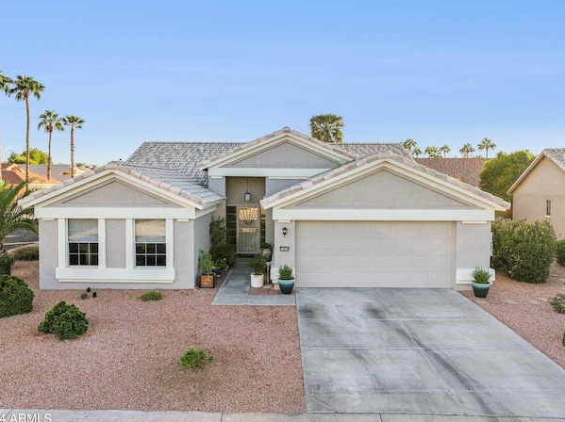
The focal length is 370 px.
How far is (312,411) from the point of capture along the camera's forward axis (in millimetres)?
5541

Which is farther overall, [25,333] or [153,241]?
[153,241]

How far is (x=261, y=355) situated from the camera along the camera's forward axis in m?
7.34

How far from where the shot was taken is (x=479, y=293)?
37.3ft

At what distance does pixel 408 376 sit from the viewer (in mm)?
6629

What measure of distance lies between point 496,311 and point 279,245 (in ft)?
21.0

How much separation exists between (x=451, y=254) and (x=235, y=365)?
8.49 metres

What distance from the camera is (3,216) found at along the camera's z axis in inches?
533

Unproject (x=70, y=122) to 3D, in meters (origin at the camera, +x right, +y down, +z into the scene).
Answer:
(-28.44, -11.81, 49.94)

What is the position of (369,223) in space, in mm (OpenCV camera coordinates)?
(2829, 417, 12266)

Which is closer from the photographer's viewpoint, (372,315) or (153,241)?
(372,315)

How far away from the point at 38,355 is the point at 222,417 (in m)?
4.34

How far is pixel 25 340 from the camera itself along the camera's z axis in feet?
26.0

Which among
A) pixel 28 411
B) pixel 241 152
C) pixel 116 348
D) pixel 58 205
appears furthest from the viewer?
pixel 241 152

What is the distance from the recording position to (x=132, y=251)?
11.9 m

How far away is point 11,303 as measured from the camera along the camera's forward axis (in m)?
9.33

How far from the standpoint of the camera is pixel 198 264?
41.7 feet

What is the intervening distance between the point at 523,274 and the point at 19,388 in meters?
14.8

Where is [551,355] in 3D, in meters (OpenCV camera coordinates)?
(5.35, 2.88, 7.50)

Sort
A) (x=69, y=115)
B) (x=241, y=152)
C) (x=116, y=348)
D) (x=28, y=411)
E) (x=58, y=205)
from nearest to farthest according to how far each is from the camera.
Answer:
(x=28, y=411) → (x=116, y=348) → (x=58, y=205) → (x=241, y=152) → (x=69, y=115)

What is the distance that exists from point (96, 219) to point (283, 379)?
849 centimetres

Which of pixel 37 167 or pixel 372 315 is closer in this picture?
pixel 372 315

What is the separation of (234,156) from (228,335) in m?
9.64
